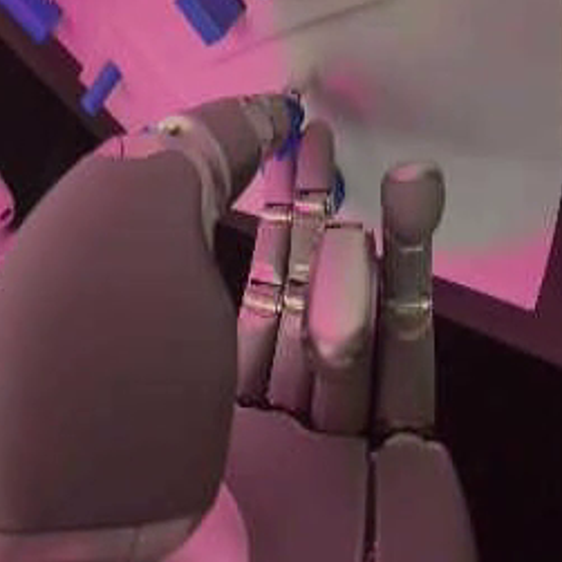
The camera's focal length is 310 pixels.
Depth comparison between the spot at (464, 254) and the spot at (451, 175): which is farther? The spot at (464, 254).
Do you think the spot at (272, 23) or the spot at (475, 186) is closer to the camera? The spot at (272, 23).
i need the depth for the spot at (90, 52)
Roughly is fine. Write numbers in words. Twenty-two centimetres.
Let me know whether the spot at (142, 57) is farther from the camera than 8 centimetres. (Y/N) Y.
Estimate how far from the lens the spot at (473, 164) is. Roughly is fine. Write numbers in words. Twelve centimetres.
